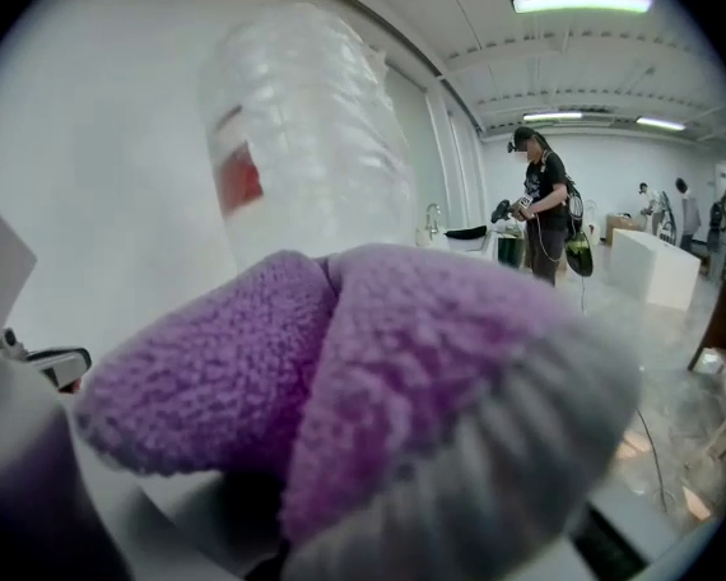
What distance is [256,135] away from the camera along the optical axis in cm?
47.0

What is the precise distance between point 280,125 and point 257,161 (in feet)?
0.57

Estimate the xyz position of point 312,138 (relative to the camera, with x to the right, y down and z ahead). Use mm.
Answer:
(-189, -579, 602)

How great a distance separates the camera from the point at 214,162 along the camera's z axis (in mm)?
404

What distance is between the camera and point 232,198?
46.1 cm

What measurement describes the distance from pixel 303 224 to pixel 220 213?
0.27 meters

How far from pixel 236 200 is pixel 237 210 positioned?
3.2cm

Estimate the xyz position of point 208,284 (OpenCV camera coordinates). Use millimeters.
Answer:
(-427, -15, 444)

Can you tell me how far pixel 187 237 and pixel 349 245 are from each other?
0.57 meters

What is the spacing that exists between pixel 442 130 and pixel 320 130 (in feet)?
7.05

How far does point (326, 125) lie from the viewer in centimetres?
62.8

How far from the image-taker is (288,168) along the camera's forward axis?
1.858 feet

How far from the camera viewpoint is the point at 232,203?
0.47 metres

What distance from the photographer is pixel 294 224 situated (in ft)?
2.01

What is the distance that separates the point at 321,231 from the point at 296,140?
0.35m

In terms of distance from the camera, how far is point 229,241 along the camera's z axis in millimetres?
475

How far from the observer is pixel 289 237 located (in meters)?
0.61

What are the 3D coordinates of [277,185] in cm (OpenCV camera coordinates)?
(-28.1, -34.5, 55.0)
